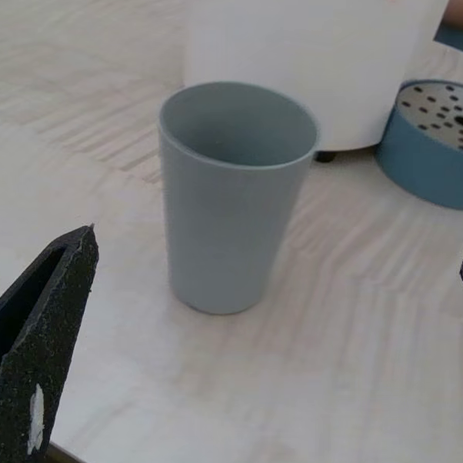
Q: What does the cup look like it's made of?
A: It looks like it's made of smooth, matte plastic.
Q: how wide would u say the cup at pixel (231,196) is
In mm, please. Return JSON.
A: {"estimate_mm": 68}
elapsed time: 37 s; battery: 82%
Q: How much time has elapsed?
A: 37 seconds have elapsed.
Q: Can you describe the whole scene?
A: A plain grey-blue cup stands upright on a pale surface with a wood-grain look. Behind it are a white object and a round blue item with a light top full of dark holes. Part of a black gripper shows at the left edge.
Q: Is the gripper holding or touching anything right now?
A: No, the gripper doesn't appear to be holding or touching anything.
